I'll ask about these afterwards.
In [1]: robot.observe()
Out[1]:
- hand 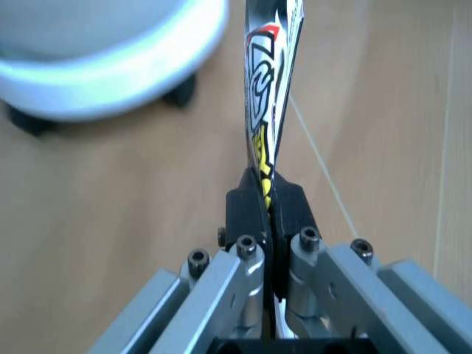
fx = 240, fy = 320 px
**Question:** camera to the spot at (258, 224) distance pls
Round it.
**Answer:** ~4 inches.

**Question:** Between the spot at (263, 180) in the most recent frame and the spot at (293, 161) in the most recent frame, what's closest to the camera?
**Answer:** The spot at (263, 180) in the most recent frame.

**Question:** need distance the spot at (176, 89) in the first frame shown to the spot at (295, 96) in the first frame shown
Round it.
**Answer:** ~9 inches.

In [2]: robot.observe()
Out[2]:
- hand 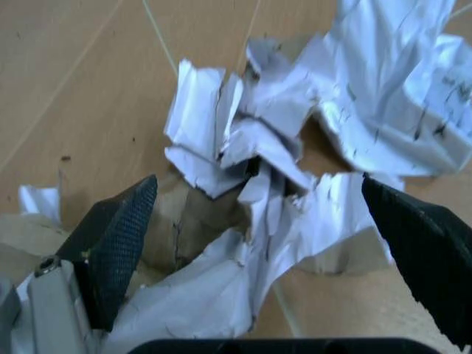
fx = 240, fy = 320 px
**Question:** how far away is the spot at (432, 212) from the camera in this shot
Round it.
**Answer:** ~3 inches.

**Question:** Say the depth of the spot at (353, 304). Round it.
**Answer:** ~6 inches.

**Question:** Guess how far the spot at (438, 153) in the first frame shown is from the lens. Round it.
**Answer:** ~14 inches.

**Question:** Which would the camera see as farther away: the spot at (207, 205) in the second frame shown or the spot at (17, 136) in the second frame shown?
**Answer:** The spot at (17, 136) in the second frame shown.

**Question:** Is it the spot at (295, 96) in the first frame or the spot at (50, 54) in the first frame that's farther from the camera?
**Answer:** The spot at (295, 96) in the first frame.

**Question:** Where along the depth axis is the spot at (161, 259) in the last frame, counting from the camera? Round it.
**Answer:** ~6 inches.

